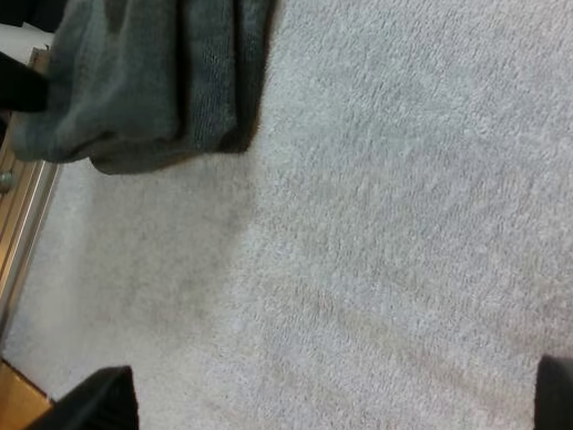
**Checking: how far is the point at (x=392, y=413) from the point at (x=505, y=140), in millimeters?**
147 millimetres

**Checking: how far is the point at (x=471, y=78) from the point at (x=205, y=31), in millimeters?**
160 millimetres

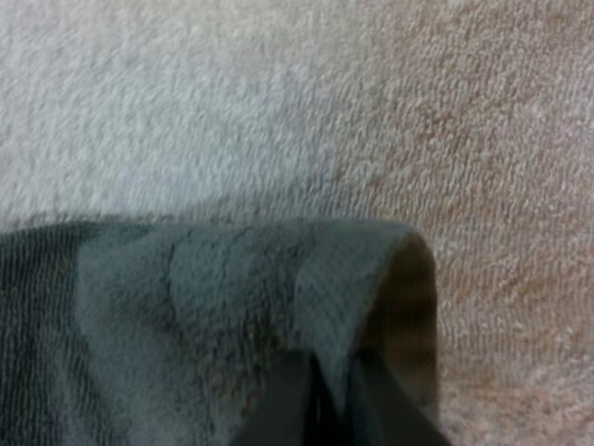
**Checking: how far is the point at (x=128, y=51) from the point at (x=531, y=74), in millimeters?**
160 millimetres

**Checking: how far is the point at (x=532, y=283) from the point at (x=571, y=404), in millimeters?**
49 millimetres

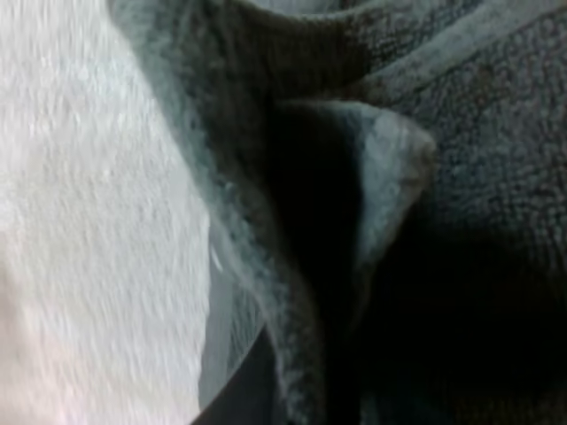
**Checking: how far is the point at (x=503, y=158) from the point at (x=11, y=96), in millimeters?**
207 millimetres

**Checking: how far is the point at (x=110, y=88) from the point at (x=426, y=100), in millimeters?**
127 millimetres

